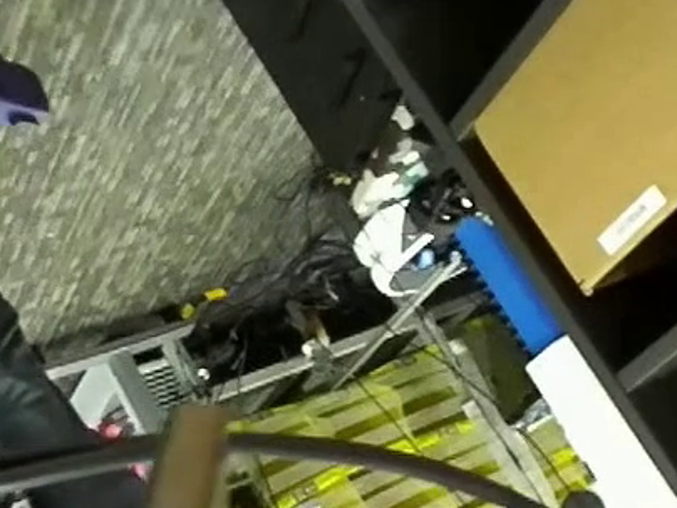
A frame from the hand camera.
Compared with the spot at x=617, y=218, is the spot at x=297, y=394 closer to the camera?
No.

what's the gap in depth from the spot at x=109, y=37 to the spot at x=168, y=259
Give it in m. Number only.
0.83

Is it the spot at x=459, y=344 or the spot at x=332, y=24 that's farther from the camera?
spot at x=459, y=344

